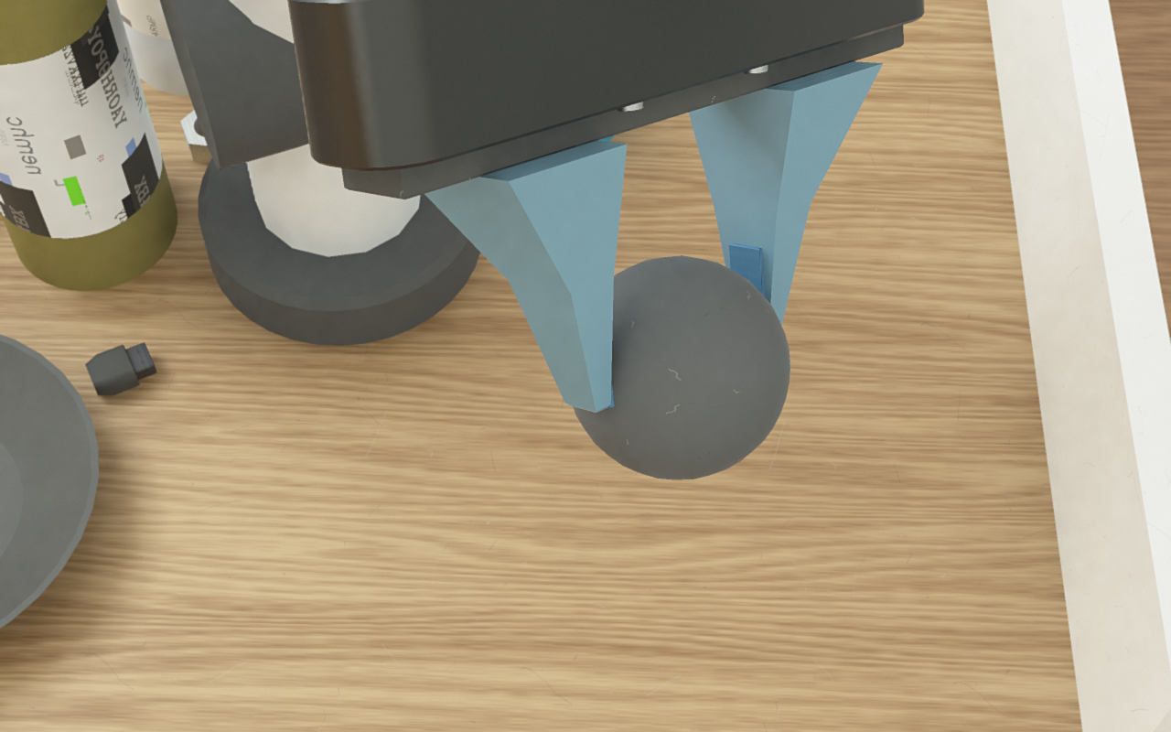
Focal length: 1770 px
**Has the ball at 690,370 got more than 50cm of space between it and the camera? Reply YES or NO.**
NO.

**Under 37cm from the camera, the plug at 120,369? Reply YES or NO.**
NO.

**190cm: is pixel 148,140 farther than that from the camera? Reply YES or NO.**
NO.

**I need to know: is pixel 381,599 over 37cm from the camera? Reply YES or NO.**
YES.

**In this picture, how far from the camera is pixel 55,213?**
76.1cm.

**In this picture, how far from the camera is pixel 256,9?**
64.6cm.

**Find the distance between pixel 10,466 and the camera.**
75.4cm.

